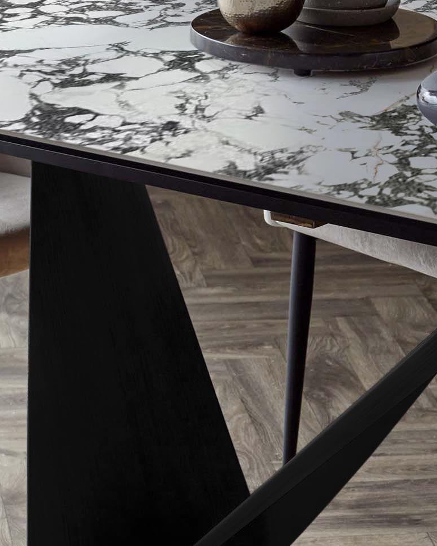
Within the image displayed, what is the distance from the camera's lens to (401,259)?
2.07m

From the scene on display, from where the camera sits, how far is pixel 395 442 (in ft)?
8.16

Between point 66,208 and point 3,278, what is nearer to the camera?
point 66,208

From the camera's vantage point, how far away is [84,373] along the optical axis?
6.15 ft

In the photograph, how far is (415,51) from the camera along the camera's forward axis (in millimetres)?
1763

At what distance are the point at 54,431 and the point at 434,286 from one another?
1396 millimetres

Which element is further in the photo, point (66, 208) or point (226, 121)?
point (66, 208)

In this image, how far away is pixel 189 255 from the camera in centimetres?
319

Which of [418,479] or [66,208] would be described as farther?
[418,479]

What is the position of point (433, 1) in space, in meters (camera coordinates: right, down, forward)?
(0.30, -0.38, 2.07)

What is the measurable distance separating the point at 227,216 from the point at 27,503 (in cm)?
157

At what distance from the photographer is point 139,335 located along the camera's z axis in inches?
77.0

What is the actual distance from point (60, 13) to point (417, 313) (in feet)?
4.03

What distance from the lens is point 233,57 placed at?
5.75ft

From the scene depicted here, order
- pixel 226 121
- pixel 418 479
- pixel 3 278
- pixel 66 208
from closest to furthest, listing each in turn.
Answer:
pixel 226 121, pixel 66 208, pixel 418 479, pixel 3 278

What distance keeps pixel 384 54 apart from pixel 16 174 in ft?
2.55

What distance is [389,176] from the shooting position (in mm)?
1402

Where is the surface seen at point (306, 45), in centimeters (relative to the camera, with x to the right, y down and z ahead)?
(10, -27, 176)

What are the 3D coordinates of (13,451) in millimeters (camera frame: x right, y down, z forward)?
(-335, 291, 2429)

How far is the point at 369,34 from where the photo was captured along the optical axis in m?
1.80

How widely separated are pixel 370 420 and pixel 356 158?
12.4 inches

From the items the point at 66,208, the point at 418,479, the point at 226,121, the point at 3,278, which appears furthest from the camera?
the point at 3,278

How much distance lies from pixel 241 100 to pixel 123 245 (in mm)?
376
